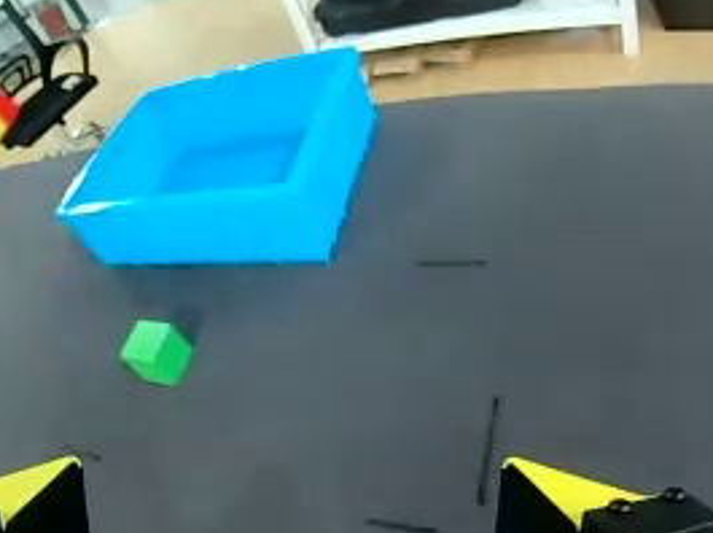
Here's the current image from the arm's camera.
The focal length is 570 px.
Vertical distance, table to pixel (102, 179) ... 0.06 m
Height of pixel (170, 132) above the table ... 0.03 m
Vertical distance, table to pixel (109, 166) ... 0.06 m
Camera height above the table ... 0.27 m
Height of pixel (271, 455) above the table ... 0.00 m
